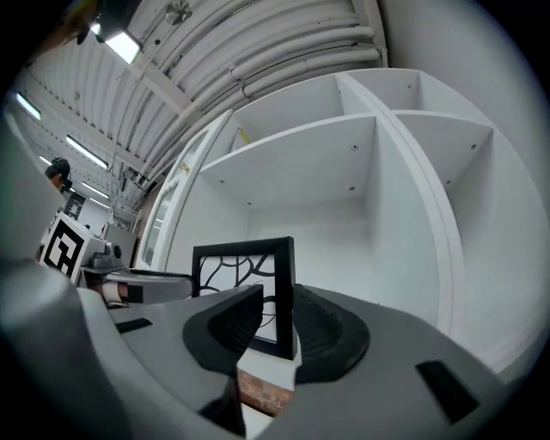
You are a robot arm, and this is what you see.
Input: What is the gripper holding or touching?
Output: A black picture frame.
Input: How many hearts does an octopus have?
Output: An octopus has three hearts.
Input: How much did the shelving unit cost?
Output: Can't tell from the photo.
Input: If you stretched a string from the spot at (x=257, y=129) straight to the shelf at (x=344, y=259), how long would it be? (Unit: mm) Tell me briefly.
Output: The spot at (x=257, y=129) and the shelf at (x=344, y=259) sit about 552mm from each other.
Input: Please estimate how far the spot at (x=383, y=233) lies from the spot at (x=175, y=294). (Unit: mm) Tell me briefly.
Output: Taking depth into account, the spot at (x=383, y=233) and the spot at (x=175, y=294) are 315mm apart.
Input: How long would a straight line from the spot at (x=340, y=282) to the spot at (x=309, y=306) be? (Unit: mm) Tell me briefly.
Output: The 3D distance between the spot at (x=340, y=282) and the spot at (x=309, y=306) comes to 253mm.
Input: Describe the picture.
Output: A gripper with black fingertips is at a black-framed picture in front of white shelving, in a room with a white ceiling with exposed pipes.
